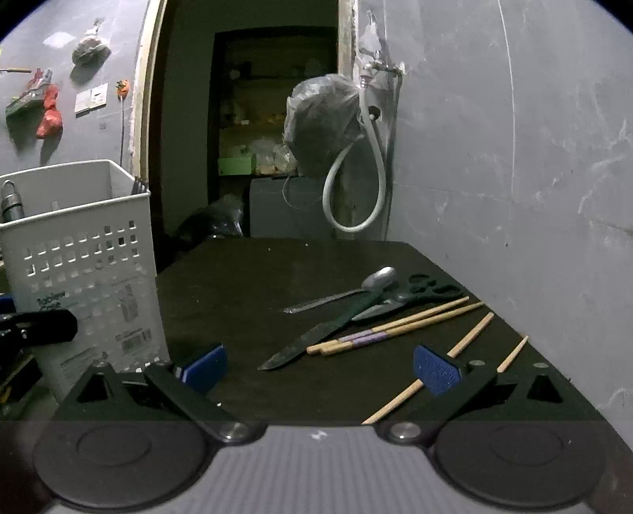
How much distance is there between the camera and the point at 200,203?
1978mm

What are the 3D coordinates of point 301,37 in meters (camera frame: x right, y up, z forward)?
(-0.140, 1.807, 1.726)

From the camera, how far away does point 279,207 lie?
1244mm

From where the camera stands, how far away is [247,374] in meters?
0.219

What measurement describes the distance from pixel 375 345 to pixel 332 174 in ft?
1.954

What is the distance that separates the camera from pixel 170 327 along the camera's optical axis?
0.278 m

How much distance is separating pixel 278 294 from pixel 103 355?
241 mm

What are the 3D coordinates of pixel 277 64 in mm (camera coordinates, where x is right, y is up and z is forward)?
(-321, 1579, 1805)

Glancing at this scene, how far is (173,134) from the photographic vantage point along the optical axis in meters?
1.756

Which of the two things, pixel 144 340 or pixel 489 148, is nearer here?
pixel 144 340

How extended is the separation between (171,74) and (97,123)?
4.238 ft

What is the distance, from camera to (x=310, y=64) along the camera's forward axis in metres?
1.786

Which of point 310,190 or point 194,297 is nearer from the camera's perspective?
point 194,297

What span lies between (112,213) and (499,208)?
1.344ft

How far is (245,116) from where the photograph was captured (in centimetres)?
190.3

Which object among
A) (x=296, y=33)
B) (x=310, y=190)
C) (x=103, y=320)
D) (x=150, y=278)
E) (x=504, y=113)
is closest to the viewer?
(x=103, y=320)

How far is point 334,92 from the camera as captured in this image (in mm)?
644

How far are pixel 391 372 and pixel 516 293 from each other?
19.7cm

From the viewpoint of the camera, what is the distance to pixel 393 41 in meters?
0.669

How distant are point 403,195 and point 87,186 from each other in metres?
0.697

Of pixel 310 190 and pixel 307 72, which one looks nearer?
pixel 310 190

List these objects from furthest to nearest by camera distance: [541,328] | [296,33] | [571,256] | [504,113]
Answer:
[296,33]
[504,113]
[541,328]
[571,256]

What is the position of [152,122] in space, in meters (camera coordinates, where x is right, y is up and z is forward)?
(-0.618, 0.552, 0.852)
